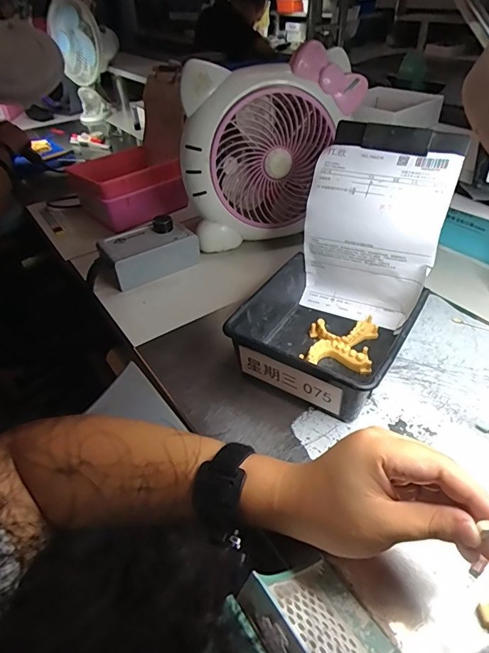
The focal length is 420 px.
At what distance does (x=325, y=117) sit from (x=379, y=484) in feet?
1.72

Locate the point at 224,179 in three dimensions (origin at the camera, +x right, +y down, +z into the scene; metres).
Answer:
(-0.028, -0.213, 0.605)

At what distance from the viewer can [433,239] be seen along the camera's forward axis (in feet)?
1.40

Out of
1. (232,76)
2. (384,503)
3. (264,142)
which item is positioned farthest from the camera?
(264,142)

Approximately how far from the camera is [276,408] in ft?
1.39

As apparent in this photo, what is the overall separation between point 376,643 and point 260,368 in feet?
0.79

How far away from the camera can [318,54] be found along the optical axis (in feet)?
1.82

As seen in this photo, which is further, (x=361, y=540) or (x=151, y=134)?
(x=151, y=134)

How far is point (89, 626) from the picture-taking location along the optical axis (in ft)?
0.86

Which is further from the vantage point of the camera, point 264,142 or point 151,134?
point 151,134

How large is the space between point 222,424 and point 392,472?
0.20m

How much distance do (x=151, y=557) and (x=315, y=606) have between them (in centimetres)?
11.2

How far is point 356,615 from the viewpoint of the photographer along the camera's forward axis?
27.8cm

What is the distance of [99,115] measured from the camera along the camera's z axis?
1.42 meters

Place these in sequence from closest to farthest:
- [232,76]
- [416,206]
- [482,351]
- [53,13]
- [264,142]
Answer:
[416,206] → [482,351] → [232,76] → [264,142] → [53,13]

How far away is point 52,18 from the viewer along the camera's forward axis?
1254mm

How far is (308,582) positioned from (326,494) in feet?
0.25

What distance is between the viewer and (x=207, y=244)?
0.65 meters

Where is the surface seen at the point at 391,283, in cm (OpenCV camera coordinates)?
(17.0, -5.0, 48.2)

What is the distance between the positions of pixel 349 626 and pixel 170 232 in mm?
524

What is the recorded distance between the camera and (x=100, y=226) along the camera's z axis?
0.70 meters

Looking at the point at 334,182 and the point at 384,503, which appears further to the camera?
the point at 334,182

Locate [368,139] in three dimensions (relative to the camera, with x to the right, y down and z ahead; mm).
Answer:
(135, -202, 451)
